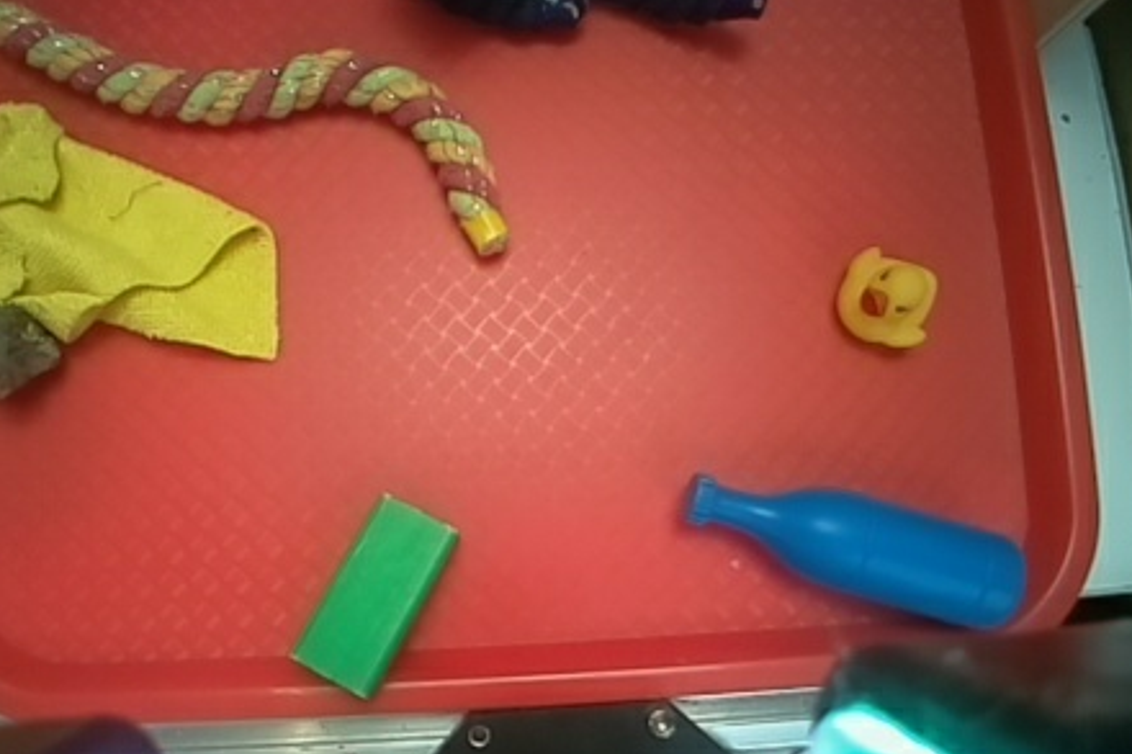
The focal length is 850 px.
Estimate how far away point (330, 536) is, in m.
0.30
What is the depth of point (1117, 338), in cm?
31.1
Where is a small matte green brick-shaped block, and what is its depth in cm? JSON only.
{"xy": [374, 593], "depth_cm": 27.4}
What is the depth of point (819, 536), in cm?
28.1
